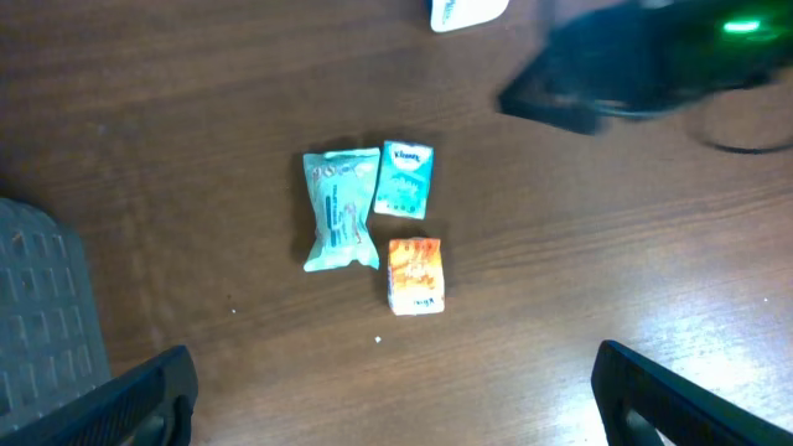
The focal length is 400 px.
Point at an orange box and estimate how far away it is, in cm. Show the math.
Position in the image: (415, 275)
Opposite edges: (416, 238), (416, 314)
Size in the image = 314 - 238 = 76 px
Actual size ≈ 7.6 cm
Depth = focal length × actual size / size in the image = 400 × 7.6 / 76 = 40.0 cm
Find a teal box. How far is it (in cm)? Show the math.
Position in the image: (405, 180)
Opposite edges: (398, 215), (409, 143)
Size in the image = √((409 - 398)² + (215 - 143)²) = 73 px
Actual size ≈ 7.6 cm
Depth = focal length × actual size / size in the image = 400 × 7.6 / 73 = 41.6 cm
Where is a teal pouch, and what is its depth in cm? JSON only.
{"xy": [340, 207], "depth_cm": 38.9}
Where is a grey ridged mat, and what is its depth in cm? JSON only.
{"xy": [36, 297], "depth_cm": 31.4}
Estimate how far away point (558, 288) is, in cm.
43.9
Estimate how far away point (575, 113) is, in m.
0.245
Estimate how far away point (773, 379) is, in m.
0.446
